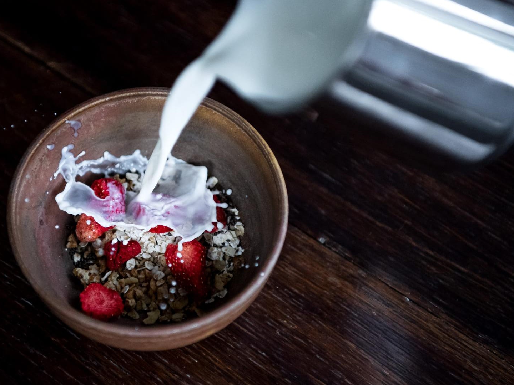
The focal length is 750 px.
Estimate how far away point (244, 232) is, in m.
0.419
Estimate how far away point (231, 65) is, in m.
0.373
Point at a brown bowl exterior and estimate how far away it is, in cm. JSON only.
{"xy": [126, 137], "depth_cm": 42.7}
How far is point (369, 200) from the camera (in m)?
0.452
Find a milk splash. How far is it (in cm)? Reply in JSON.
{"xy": [141, 213], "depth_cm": 41.8}
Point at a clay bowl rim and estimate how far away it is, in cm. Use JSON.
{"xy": [169, 327], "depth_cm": 34.0}
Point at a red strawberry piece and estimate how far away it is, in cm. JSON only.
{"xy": [188, 266], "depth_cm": 39.8}
